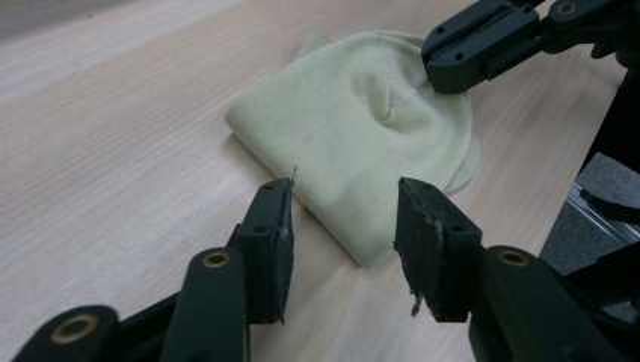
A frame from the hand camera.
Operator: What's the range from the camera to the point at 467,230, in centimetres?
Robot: about 6.8 cm
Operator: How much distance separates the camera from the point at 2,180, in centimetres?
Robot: about 10.5 cm
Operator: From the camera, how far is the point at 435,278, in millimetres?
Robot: about 73 mm
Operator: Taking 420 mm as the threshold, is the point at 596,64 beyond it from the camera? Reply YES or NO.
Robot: NO
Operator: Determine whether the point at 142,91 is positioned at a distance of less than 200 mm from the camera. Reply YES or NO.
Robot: YES
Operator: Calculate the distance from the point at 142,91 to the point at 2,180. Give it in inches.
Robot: about 2.1 in
